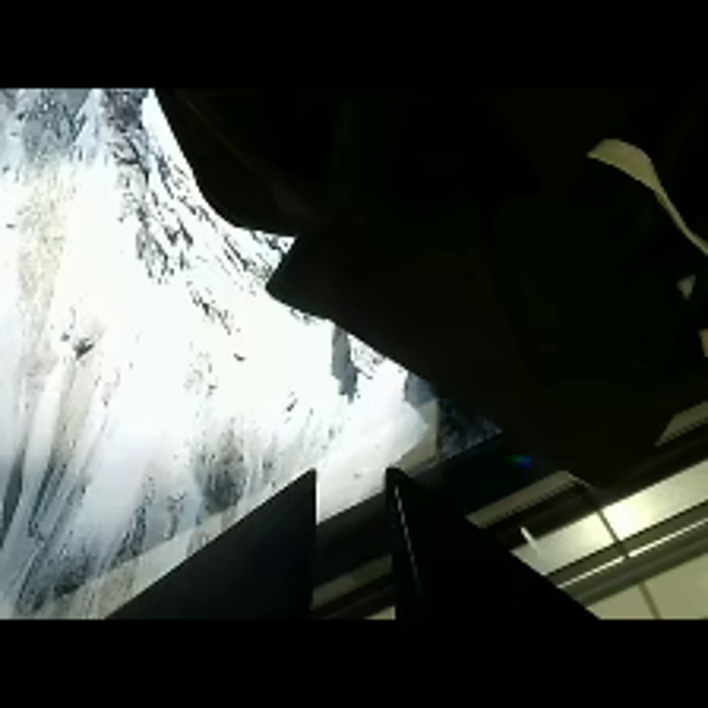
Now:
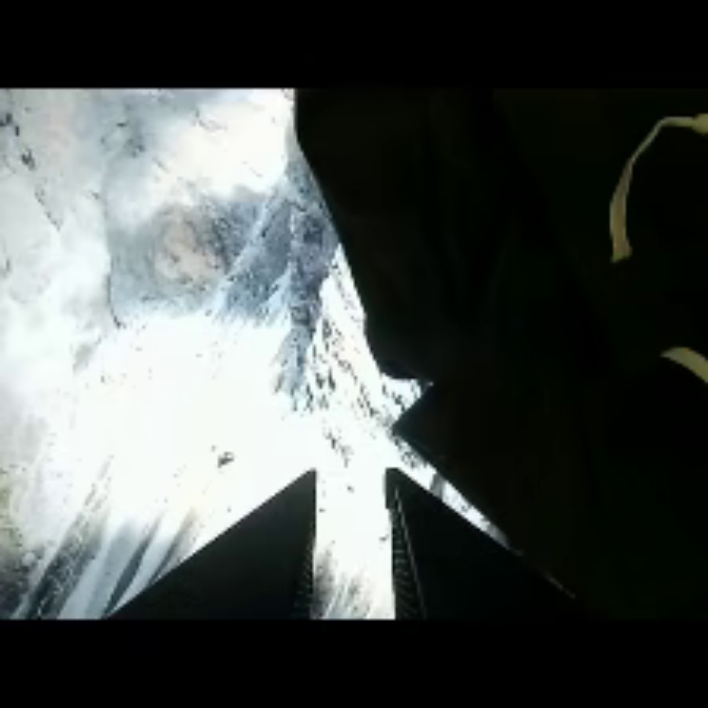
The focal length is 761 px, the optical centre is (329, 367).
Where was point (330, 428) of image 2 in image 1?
[198, 291]
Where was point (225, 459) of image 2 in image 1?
[84, 348]
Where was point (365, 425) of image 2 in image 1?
[239, 281]
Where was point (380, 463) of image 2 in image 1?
[268, 322]
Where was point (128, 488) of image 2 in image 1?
out of view
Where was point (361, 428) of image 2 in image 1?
[236, 285]
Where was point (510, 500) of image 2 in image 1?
[426, 349]
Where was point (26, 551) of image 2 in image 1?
out of view
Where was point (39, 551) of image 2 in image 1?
out of view
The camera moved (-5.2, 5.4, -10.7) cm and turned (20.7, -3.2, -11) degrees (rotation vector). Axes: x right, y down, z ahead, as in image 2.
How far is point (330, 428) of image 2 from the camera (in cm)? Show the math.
In image 1: (198, 291)
Lens distortion: small
Corrected for the turn = (198, 291) rotated by (-20.7, 3.2, 11) degrees = (229, 548)
Shift in y = 548 - 428 = 120 px
Pixels from centre = 548 - 367 = 181 px
Depth = (focal length × move down - pixels from centre × move ahead) / shift = (761 × 5.4 - 181 × (-10.7)) / 120 = (4109.4 - (-1936.7)) / 120 = 6046.1 / 120 = 50.4 cm
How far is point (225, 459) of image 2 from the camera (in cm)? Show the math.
In image 1: (84, 348)
Lens distortion: small
Corrected for the turn = (84, 348) rotated by (-20.7, 3.2, 11) degrees = (101, 584)
Shift in y = 584 - 459 = 125 px
Pixels from centre = 584 - 367 = 217 px
Depth = (focal length × move down - pixels from centre × move ahead) / shift = (761 × 5.4 - 217 × (-10.7)) / 125 = (4109.4 - (-2321.9)) / 125 = 6431.3 / 125 = 51.5 cm
